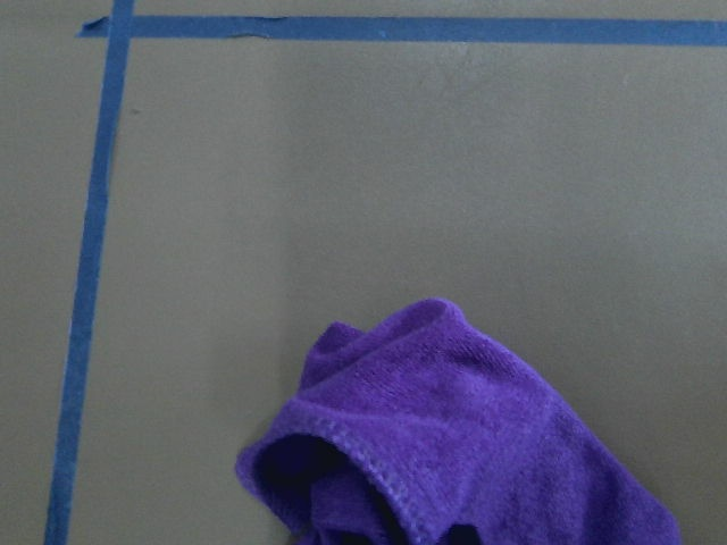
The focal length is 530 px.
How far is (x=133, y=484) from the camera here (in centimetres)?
20.8

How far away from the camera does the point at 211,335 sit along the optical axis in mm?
210

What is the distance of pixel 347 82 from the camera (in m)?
0.21

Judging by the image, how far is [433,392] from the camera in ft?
0.53

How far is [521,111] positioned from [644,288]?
0.08m

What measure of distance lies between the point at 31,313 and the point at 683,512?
0.26 metres

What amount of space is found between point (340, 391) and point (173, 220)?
107mm

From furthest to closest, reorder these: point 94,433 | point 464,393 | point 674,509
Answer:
point 94,433
point 674,509
point 464,393

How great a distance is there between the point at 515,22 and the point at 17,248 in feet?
0.74

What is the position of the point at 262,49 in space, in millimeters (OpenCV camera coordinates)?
(-42, -92, 218)

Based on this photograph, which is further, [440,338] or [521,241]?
[521,241]

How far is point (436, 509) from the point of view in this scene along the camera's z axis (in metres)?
0.14

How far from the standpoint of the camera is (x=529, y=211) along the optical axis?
0.20 meters

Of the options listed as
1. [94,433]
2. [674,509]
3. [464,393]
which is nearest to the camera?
[464,393]

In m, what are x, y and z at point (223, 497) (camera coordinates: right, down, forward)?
(-0.055, 0.088, 0.204)

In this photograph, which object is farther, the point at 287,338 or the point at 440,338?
the point at 287,338

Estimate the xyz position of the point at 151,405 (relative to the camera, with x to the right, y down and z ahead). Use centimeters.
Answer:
(-8.5, 5.4, 21.0)

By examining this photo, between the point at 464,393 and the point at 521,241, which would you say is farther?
the point at 521,241

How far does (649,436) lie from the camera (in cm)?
18.9

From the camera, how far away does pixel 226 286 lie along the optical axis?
0.21m

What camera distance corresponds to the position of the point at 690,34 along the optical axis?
0.20 meters

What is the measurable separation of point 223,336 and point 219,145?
3.08 inches

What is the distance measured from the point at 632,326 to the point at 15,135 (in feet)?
0.87
